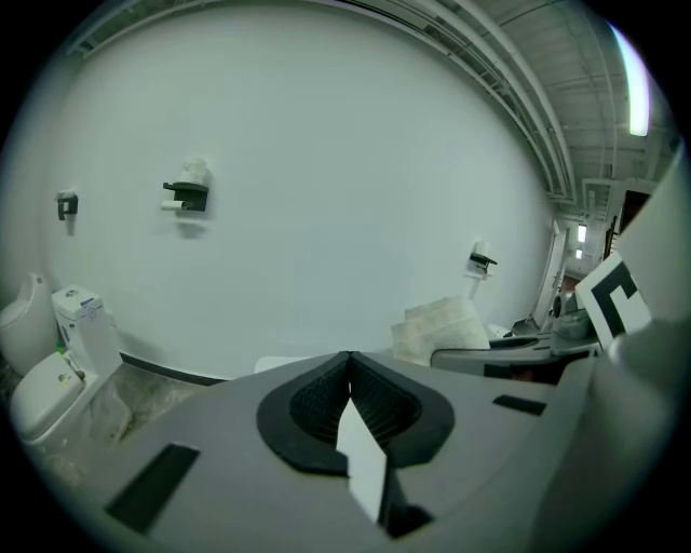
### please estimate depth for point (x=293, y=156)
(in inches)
Depth: 22.1 in.

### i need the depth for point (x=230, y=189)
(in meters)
The camera is 0.528 m from point (x=230, y=189).

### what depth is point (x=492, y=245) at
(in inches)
Roughly 42.3 in from the viewpoint.

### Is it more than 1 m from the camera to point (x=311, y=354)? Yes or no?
no

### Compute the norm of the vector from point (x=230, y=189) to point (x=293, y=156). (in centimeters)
About 28.7 cm, straight-line.

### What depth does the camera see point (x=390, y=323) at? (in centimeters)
Maybe 94.3 cm.

